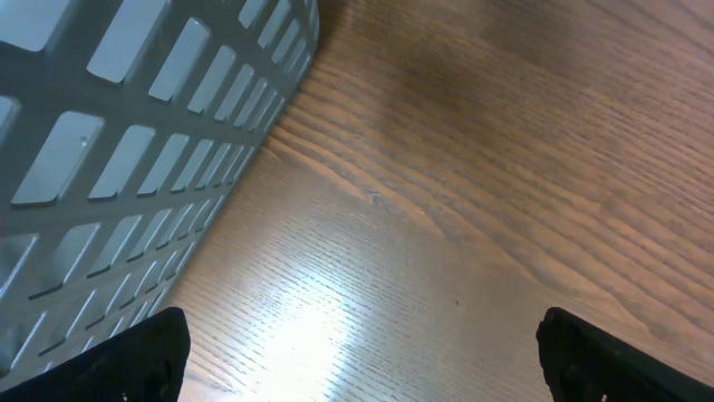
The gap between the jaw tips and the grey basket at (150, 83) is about 3.5 inches.
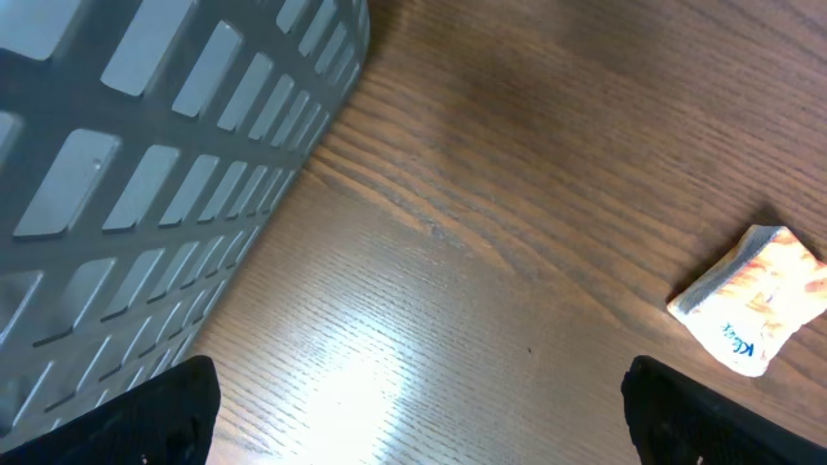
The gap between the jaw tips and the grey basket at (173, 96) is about 3.6 inches.
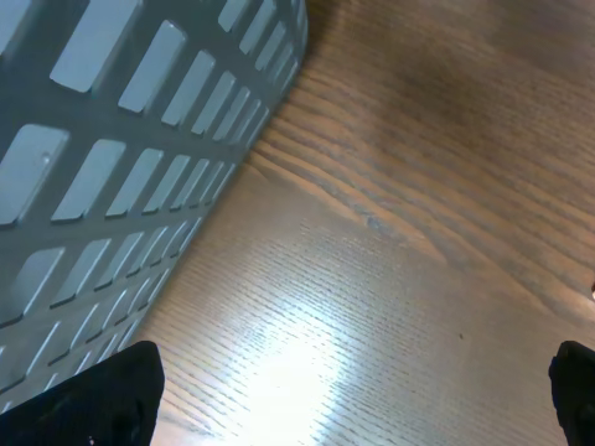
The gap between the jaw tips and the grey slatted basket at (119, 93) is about 3.9 inches.
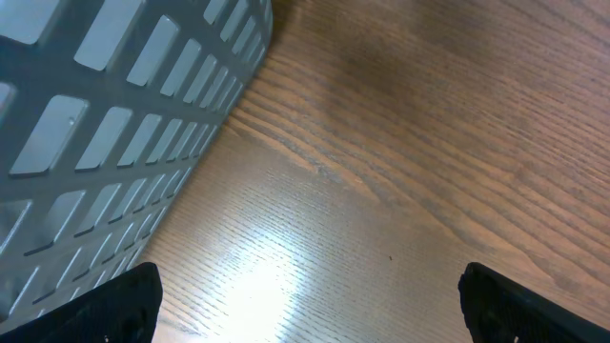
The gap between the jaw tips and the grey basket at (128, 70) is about 3.6 inches.
